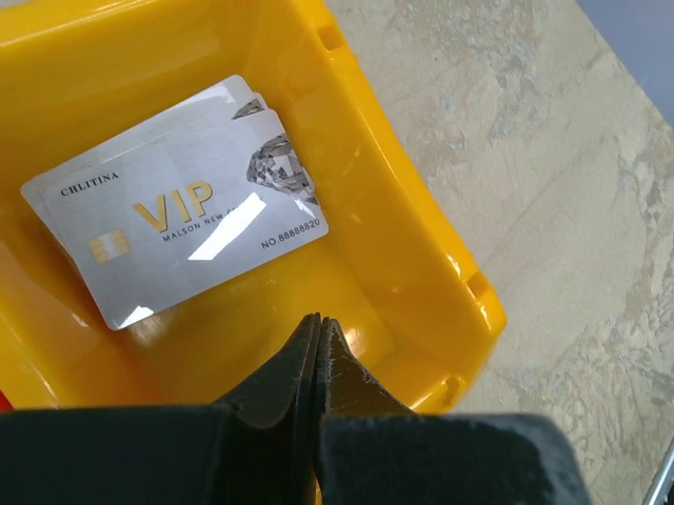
<question>Between the point at (x=264, y=302) and the point at (x=96, y=392), which is at greater depth?</question>
<answer>the point at (x=264, y=302)</answer>
<question>What's the spatial distance between the point at (x=237, y=354) and the point at (x=27, y=64)?</question>
<answer>12.2 cm</answer>
<question>Quick one: how much further out is the point at (x=503, y=352) than the point at (x=315, y=221)?</question>
<answer>6.4 cm</answer>
<question>The point at (x=237, y=354) and the point at (x=27, y=64): which is further from the camera?</question>
<answer>the point at (x=237, y=354)</answer>
<question>What is the depth value of the point at (x=585, y=31)?</question>
<answer>26.6 cm</answer>
<question>how far away is the point at (x=585, y=31) from the point at (x=96, y=392)</question>
<answer>33.1 cm</answer>
<question>Find the distance between the point at (x=503, y=352) and the point at (x=264, y=302).</question>
<answer>13.5 cm</answer>
